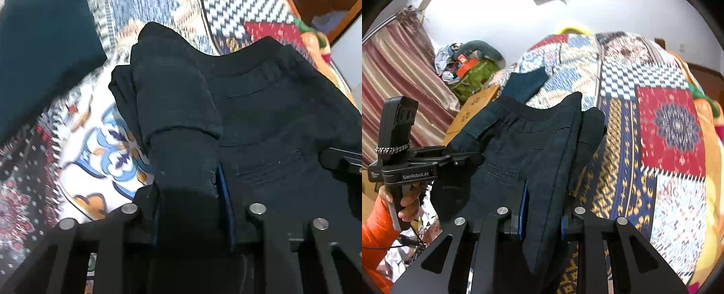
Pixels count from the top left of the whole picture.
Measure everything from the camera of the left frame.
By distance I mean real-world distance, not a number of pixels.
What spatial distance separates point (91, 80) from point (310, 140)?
0.240 metres

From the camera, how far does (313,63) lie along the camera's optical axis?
375 mm

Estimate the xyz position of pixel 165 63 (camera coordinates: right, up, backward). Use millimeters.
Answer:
(-12, 58, -139)

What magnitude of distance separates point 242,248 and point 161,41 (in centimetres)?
15.0

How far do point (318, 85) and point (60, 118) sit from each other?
283mm

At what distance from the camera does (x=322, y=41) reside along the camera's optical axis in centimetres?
40.1

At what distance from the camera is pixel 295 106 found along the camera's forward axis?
168mm

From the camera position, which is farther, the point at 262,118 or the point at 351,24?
the point at 351,24

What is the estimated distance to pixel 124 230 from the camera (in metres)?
0.071

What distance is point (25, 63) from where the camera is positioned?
0.241m

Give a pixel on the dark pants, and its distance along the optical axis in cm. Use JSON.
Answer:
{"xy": [278, 115], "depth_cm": 16.6}

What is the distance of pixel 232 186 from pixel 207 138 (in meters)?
0.035

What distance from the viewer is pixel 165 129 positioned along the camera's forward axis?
11.5cm

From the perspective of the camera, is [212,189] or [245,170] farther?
[245,170]

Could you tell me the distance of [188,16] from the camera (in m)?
0.298

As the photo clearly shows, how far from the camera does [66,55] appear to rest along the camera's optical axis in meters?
0.230

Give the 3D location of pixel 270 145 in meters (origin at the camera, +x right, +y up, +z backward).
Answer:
(0.071, 0.000, -0.158)

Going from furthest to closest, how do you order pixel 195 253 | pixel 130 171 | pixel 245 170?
1. pixel 130 171
2. pixel 245 170
3. pixel 195 253
